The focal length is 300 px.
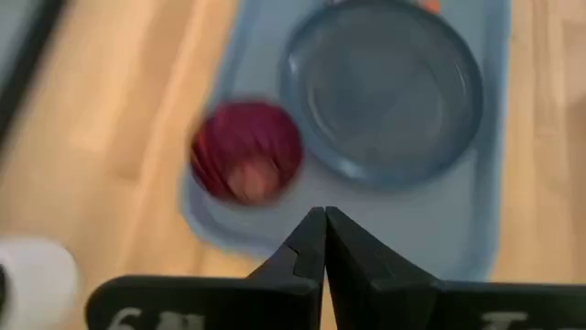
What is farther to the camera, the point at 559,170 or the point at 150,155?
the point at 559,170

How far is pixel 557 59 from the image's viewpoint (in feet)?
1.448

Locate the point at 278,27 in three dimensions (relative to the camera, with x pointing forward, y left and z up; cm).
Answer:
(40.7, 2.3, 19.4)

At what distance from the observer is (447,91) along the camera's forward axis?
0.399 meters

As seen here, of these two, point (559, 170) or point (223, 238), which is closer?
point (223, 238)

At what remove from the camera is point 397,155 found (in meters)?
0.372

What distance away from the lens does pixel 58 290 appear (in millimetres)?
275

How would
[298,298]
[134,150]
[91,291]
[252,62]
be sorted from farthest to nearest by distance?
[252,62]
[134,150]
[91,291]
[298,298]

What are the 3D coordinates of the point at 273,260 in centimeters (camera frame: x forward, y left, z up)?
(6.6, 0.5, -2.0)

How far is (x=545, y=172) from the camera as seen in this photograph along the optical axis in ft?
1.279

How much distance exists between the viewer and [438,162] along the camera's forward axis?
366mm

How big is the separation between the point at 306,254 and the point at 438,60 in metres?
0.423

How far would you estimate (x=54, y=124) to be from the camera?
0.344 m

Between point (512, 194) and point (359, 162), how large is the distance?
0.205 m

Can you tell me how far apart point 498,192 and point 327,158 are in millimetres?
222

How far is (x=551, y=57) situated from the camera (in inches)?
17.37

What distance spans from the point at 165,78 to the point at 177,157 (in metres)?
0.106
